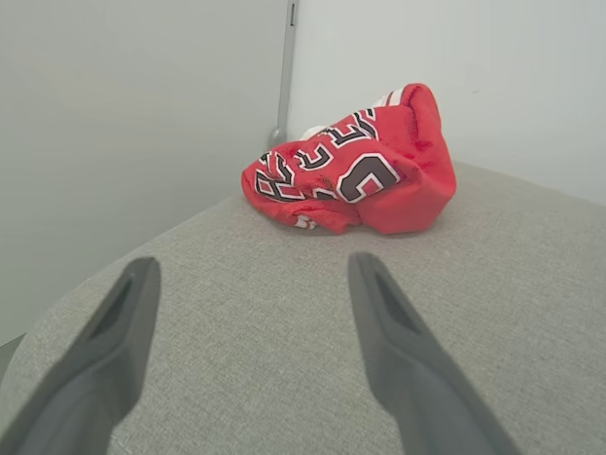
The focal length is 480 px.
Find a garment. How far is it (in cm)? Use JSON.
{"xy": [368, 173], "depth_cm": 35.8}
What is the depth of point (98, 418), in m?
0.07
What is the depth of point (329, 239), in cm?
38.0
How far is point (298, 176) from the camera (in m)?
0.37
